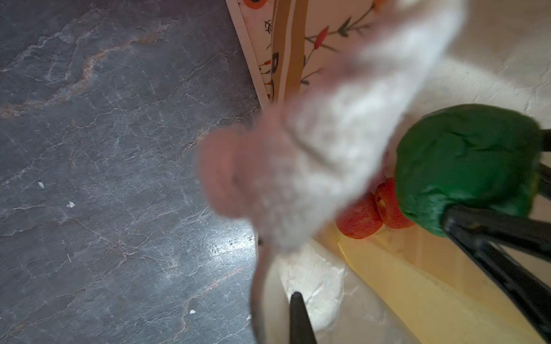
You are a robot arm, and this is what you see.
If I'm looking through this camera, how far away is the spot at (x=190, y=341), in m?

~0.305 metres

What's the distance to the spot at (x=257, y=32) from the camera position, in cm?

~24.9 centimetres

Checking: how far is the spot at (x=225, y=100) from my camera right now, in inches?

~10.1 inches

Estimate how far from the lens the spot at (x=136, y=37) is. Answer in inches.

~8.9 inches

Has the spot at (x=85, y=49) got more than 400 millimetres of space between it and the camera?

No

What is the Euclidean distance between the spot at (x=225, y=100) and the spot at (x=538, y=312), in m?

~0.268 metres

